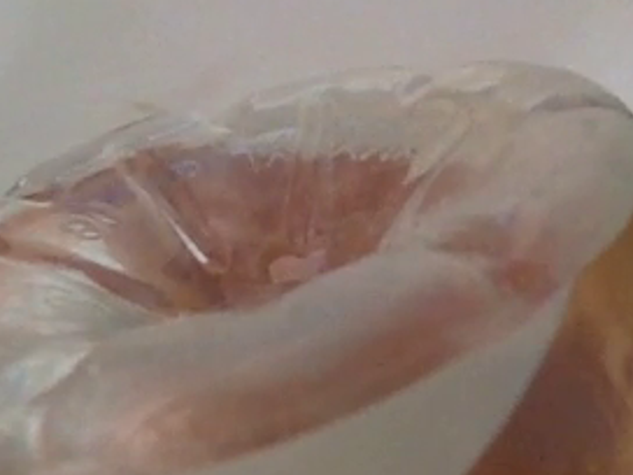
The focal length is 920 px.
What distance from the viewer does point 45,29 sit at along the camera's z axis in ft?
1.123

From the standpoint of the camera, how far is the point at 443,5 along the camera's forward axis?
0.932 feet

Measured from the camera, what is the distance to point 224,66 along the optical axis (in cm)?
31.2

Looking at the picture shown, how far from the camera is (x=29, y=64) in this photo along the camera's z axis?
0.344 metres
